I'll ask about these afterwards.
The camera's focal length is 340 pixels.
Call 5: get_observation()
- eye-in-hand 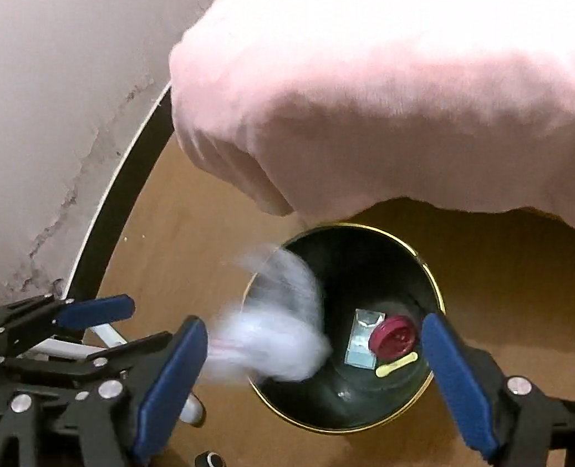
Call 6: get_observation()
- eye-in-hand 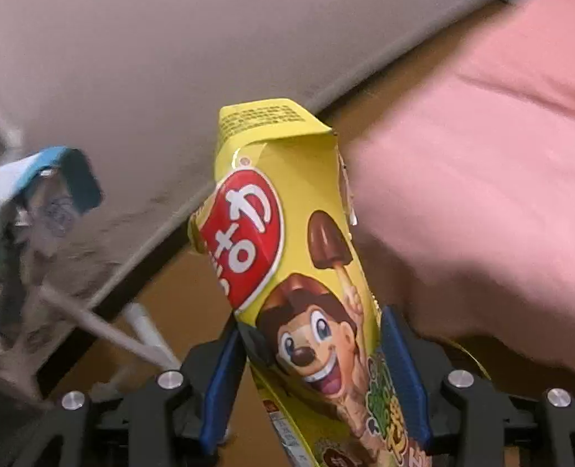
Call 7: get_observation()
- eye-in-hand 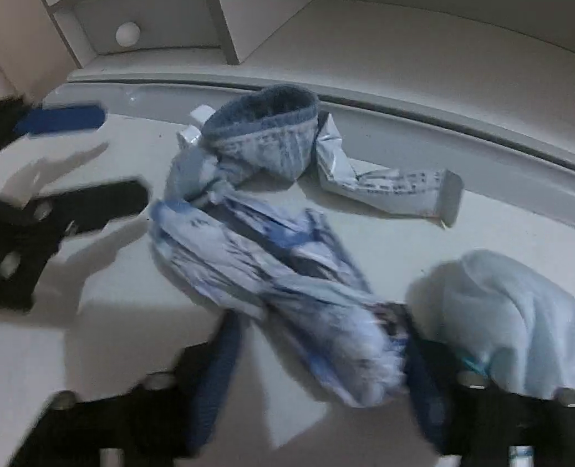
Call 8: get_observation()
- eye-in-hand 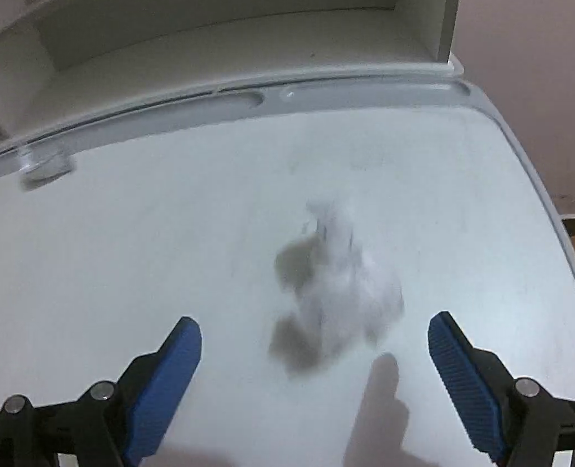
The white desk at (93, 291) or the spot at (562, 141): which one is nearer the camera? the white desk at (93, 291)
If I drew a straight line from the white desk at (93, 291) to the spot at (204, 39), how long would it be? roughly 29.1 centimeters
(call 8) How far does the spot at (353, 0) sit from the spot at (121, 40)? roughly 29.5 centimeters
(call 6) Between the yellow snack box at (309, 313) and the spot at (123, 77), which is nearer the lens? the yellow snack box at (309, 313)
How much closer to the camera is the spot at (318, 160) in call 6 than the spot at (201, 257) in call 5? 69.9 centimeters
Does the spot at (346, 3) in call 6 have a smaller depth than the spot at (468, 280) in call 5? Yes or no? no
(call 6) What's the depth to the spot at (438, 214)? roughly 40.2 centimeters
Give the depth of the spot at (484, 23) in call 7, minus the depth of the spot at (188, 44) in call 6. -53.7 centimeters
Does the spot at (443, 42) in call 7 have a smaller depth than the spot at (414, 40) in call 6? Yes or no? yes
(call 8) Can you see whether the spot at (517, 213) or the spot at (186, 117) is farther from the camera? the spot at (186, 117)
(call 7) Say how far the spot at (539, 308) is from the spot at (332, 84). roughly 17.8 centimeters
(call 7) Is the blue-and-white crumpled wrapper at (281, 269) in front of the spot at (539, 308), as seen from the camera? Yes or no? no
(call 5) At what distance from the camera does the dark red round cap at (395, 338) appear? roughly 47.9 centimeters
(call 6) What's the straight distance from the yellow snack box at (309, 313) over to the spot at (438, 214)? roughly 36.9 centimeters
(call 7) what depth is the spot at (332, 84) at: roughly 20.5 centimeters
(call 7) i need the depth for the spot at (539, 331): roughly 8.0 centimeters
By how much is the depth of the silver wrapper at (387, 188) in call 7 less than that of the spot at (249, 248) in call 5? 60.7 centimeters
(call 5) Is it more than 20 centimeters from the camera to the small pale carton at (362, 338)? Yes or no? yes
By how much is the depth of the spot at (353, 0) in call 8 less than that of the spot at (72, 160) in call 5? 48.1 centimeters
